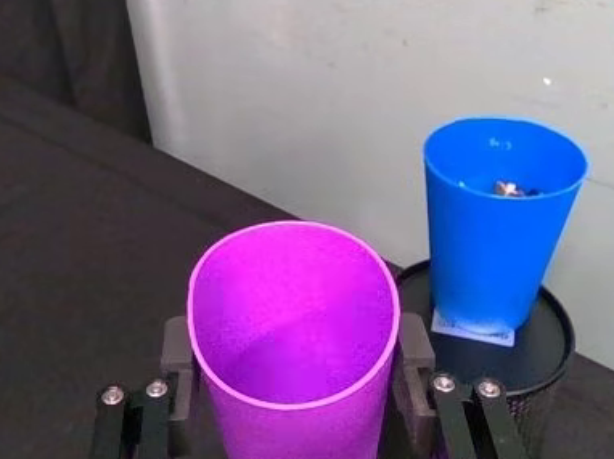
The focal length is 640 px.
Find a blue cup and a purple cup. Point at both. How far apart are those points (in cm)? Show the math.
Blue cup: at (494, 241), depth ~ 24.5 cm
Purple cup: at (293, 300), depth ~ 17.5 cm
Offset in the image plane ~ 8.3 cm
Depth offset = 24.5 - 17.5 = 7.0 cm
Straight-line distance = sqrt(offset in the image plane**2 + depth offset**2) = sqrt(8.3**2 + 7.0**2) = 10.9 cm
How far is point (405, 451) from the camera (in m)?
0.276
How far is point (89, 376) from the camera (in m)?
0.393
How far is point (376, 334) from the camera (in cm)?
16.3
